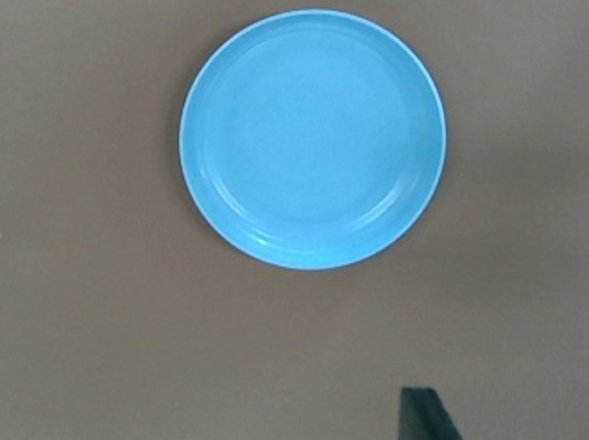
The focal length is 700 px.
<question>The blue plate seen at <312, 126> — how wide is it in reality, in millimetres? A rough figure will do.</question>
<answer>Approx. 198 mm</answer>
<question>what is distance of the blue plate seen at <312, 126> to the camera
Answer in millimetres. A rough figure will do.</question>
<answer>Approx. 536 mm</answer>
